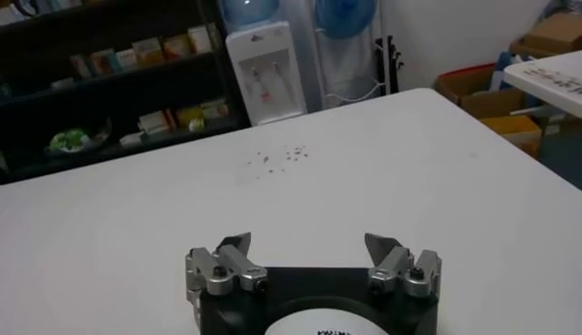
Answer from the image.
How long would a straight line from the point at (57, 264) to the point at (451, 255) be?
A: 48 cm
B: 24 cm
C: 12 cm
D: 95 cm

A

Guess how far the point at (30, 207) is from the lens.
A: 26 cm
B: 250 cm
C: 118 cm
D: 56 cm

D

When you look at this photo, can you tell me which of the two, the point at (57, 264) or the point at (531, 228), is positioned farther away from the camera that took it?
A: the point at (57, 264)
B: the point at (531, 228)

A

How far away from the viewer does the point at (520, 226) sit?
A: 28 cm
B: 8 cm
C: 12 cm
D: 18 cm

A

Quick one: depth of the point at (566, 67)?
A: 6 cm
B: 44 cm
C: 11 cm
D: 22 cm

B

What distance is there between the point at (517, 128) and the point at (30, 207)?
A: 797 cm
B: 183 cm
C: 381 cm
D: 1664 cm

B

Which is closer to the camera if you compare the point at (451, 255) and the point at (517, 128)?
A: the point at (451, 255)
B: the point at (517, 128)

A

